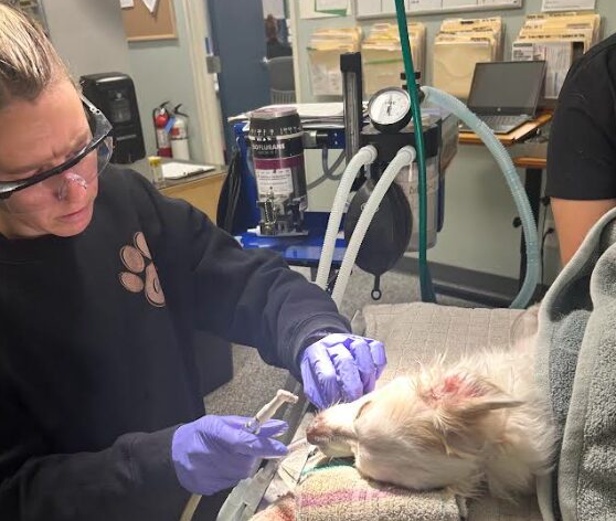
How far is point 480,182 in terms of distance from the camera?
3.17m

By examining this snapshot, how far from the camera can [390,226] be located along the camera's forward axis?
63.2 inches

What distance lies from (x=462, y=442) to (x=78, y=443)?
0.64 meters

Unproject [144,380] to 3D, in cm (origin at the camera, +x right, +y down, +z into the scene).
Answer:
(-30, 22, 110)

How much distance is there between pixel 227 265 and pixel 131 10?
4070mm

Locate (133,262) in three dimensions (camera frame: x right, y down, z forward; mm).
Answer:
(-325, 3, 1114)

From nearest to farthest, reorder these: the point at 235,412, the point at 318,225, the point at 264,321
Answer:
1. the point at 264,321
2. the point at 318,225
3. the point at 235,412

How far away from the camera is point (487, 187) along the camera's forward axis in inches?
124

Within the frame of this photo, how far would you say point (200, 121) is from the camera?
4.61m

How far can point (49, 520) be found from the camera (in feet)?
2.88

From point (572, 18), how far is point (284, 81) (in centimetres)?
185

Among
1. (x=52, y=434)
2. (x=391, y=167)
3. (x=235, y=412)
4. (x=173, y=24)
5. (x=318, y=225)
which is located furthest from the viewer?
(x=173, y=24)

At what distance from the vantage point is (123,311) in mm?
1072

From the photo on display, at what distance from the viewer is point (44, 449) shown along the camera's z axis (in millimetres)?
988

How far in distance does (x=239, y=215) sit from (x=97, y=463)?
1.09m

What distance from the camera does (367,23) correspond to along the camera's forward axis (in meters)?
3.28

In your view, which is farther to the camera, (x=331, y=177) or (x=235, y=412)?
(x=235, y=412)

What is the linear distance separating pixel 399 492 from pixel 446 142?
1.34 metres

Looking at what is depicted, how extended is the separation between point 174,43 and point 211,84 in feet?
1.28

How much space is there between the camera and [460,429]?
878mm

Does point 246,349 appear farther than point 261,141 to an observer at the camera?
Yes

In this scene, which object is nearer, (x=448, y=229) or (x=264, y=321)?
(x=264, y=321)

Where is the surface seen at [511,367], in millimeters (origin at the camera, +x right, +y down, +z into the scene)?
(348, 182, 1012)
